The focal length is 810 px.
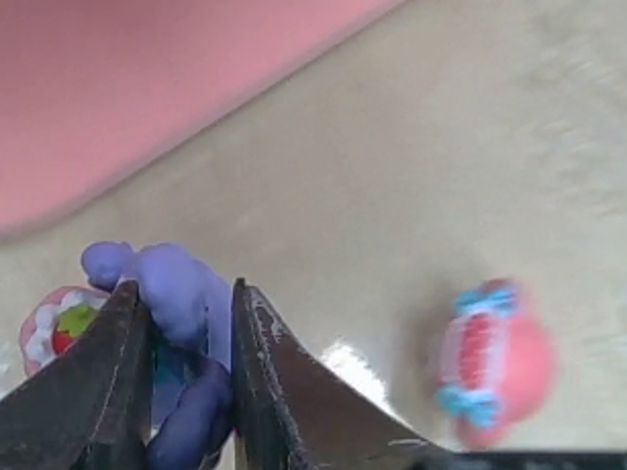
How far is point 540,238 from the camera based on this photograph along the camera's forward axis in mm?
340

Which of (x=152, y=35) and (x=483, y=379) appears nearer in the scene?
(x=483, y=379)

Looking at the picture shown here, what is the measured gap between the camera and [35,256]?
315 mm

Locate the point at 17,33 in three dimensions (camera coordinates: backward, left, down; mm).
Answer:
(-306, 118, -80)

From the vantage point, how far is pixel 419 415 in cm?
31.8

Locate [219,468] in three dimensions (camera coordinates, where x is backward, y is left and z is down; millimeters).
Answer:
(-304, 36, 88)

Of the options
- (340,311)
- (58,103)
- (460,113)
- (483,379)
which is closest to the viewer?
(483,379)

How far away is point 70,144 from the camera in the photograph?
0.299m

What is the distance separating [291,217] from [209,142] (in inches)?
1.84

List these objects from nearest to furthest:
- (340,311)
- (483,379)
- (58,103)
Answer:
(483,379), (58,103), (340,311)

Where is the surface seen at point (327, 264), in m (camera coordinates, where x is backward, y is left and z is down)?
(-0.328, -0.005, 0.012)

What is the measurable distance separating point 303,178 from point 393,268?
0.169 ft

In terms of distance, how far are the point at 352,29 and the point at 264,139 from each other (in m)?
0.058

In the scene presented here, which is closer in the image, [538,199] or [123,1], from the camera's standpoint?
[123,1]

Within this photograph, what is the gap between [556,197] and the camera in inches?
13.58

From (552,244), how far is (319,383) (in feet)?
0.855

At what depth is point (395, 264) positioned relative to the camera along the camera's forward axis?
0.331 m

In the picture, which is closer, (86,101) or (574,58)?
(86,101)

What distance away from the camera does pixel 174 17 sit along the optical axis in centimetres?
31.5

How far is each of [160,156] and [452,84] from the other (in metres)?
0.128

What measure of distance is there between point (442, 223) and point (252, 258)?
7.9cm

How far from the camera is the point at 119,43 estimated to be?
0.310 m

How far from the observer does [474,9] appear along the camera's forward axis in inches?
14.23
